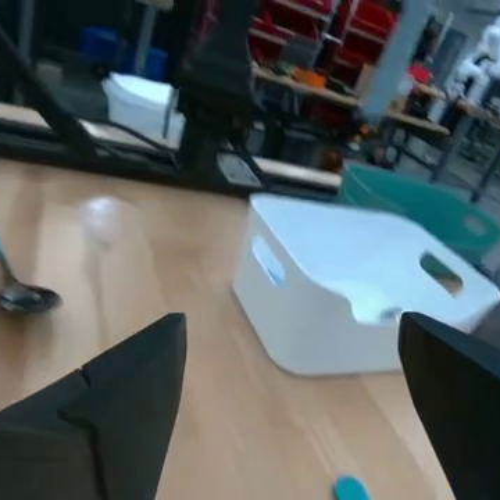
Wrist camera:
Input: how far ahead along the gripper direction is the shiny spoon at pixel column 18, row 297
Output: Approx. 15.7 centimetres.
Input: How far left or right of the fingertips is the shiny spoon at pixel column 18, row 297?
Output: Estimate: 15.6 centimetres to the left.
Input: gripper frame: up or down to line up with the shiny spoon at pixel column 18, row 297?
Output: It's down.
